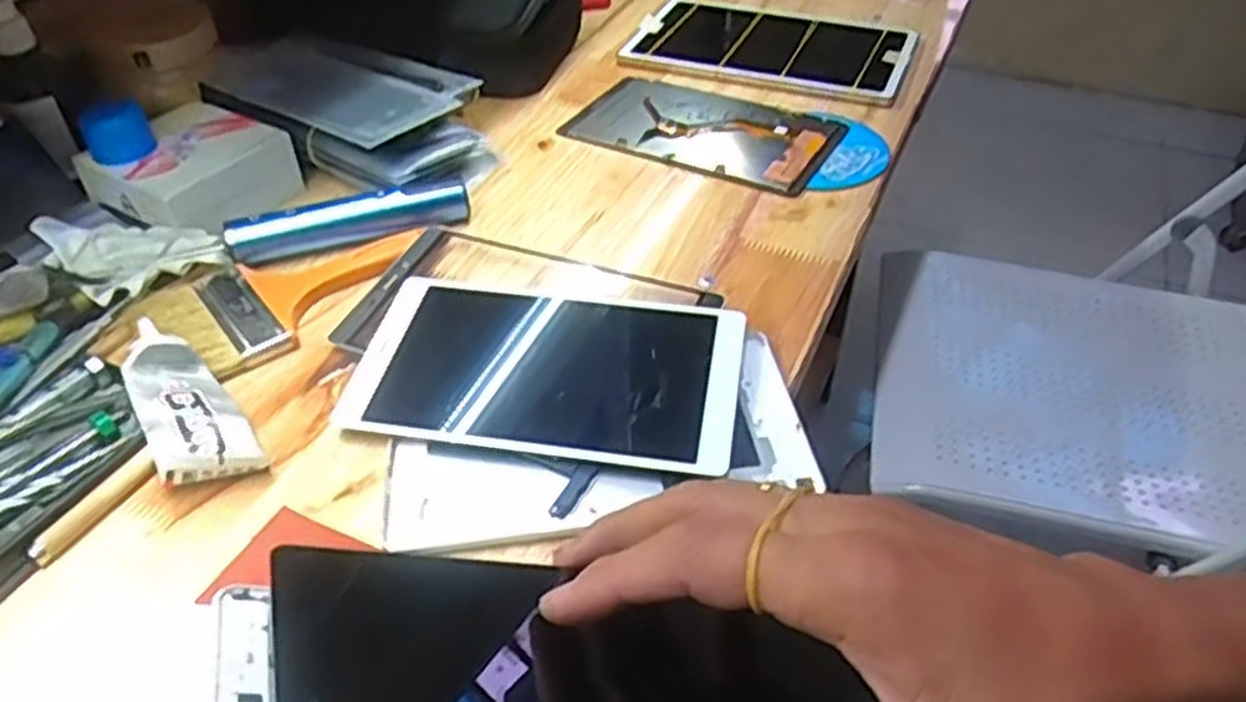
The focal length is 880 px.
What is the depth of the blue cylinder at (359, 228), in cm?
57.3
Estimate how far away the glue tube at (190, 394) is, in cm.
45.6
